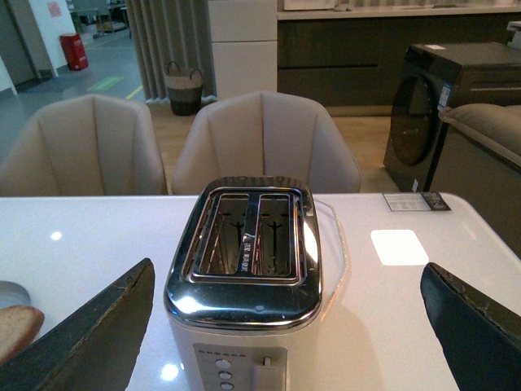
> which way to nudge the arm for the toaster at (242, 288), left or right
Left.
> how far forward must the claw go to be level with the toaster at (242, 288)
Measure in centimetres.
Approximately 13.9 cm.
> Give the up/down error between the gripper's forward axis and the toaster at (242, 288), measured in the wrist camera view. Measure in centimetres.
Down: 14.9 cm.
